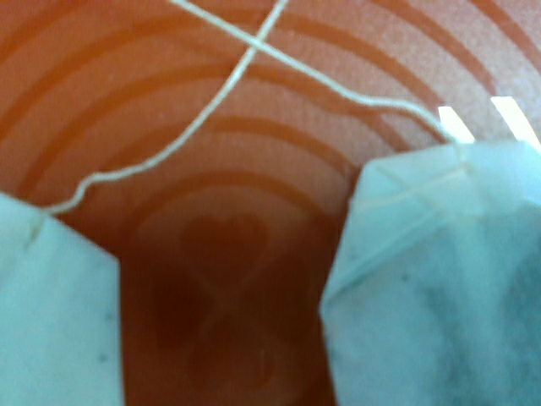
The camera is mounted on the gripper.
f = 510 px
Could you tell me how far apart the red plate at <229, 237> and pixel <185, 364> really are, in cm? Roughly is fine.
2
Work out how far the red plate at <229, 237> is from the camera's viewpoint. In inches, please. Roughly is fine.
3
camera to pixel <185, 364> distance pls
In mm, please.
67
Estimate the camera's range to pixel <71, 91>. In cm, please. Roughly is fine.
7
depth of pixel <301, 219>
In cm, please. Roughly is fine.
7
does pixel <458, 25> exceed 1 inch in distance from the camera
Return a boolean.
True
